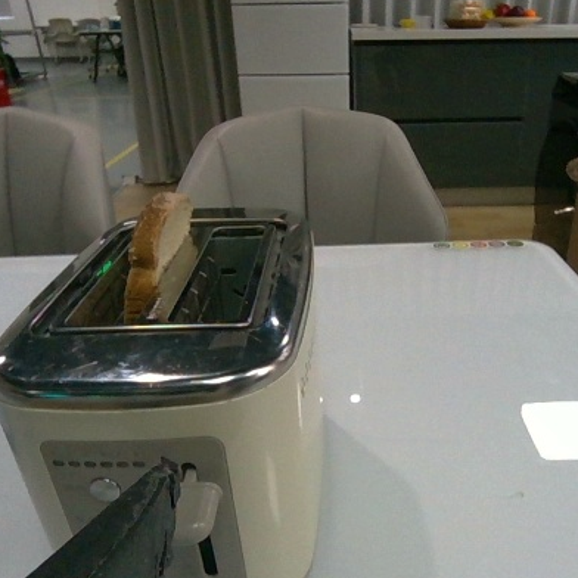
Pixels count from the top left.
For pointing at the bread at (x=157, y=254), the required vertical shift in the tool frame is down.
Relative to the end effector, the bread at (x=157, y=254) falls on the left.
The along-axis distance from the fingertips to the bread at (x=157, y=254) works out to 23.7 centimeters.
